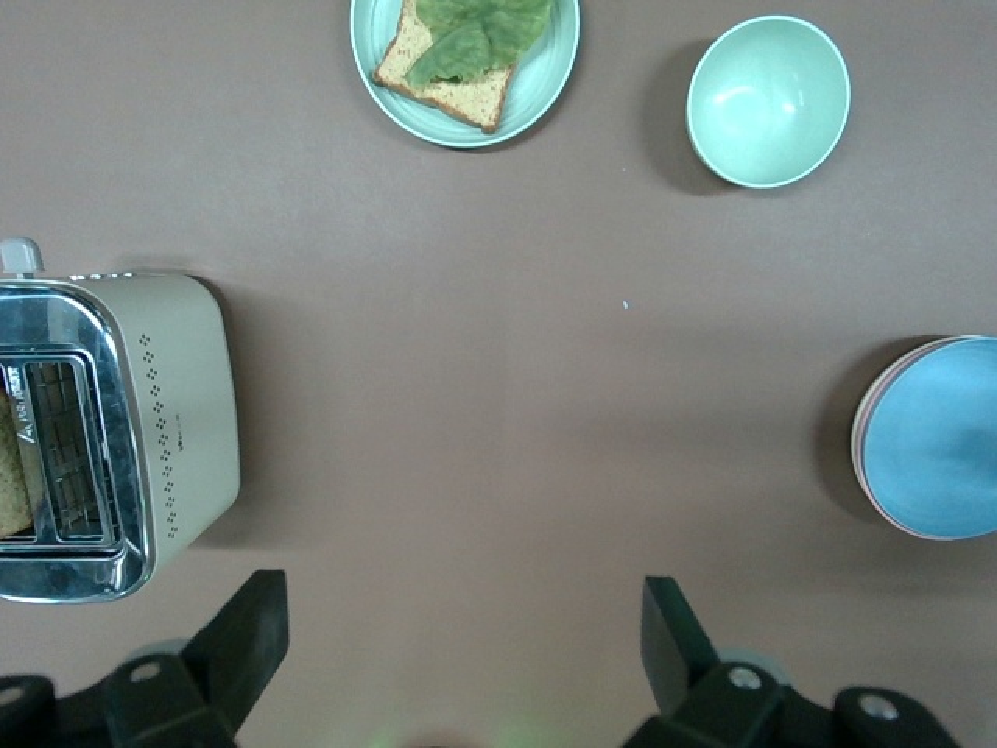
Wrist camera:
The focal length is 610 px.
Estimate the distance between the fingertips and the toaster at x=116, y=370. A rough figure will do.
roughly 38 cm
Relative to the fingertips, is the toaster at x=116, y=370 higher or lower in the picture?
higher
